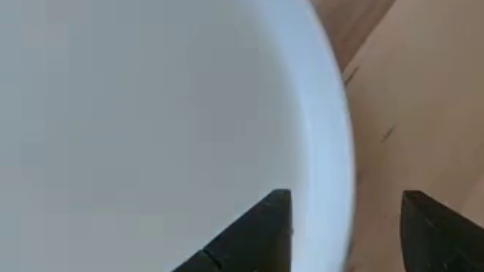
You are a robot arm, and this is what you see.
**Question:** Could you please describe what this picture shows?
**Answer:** A blurry close-up shows a smooth, pale round object with a raised rim on a wooden surface, with two dark gripper fingers at the bottom edge.

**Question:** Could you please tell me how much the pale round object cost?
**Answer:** I can't tell its price from the photo.

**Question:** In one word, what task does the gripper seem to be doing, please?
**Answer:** Grasping

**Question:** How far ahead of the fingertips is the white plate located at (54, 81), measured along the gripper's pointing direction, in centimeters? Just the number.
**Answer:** 3.4

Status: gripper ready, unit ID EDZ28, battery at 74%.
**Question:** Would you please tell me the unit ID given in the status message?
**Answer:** The unit ID is EDZ28.

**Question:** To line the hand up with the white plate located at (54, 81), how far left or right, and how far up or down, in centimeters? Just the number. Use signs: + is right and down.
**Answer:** [-8.2, -2.2]

